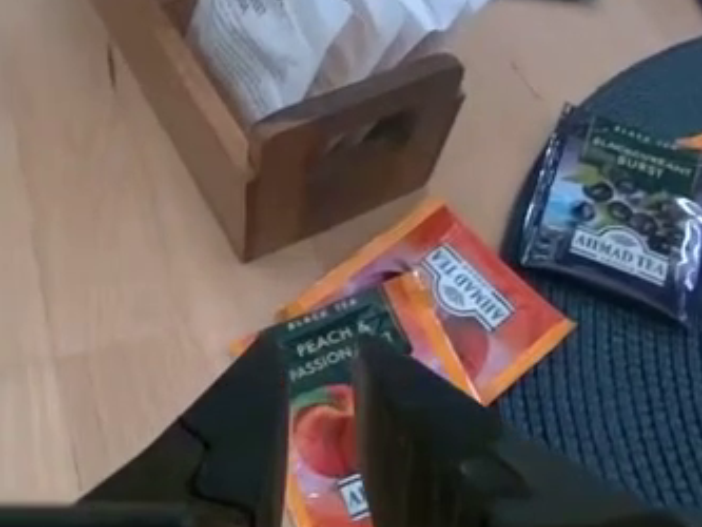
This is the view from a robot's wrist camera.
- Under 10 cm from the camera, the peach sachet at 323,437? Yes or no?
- no
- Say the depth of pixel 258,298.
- approx. 23.4 cm
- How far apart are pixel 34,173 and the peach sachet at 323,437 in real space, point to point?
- approx. 14.6 cm
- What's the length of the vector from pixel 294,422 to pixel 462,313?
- approx. 6.6 cm
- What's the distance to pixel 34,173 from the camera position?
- approx. 24.7 cm
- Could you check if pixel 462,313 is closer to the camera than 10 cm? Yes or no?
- no
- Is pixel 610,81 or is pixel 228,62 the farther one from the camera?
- pixel 610,81
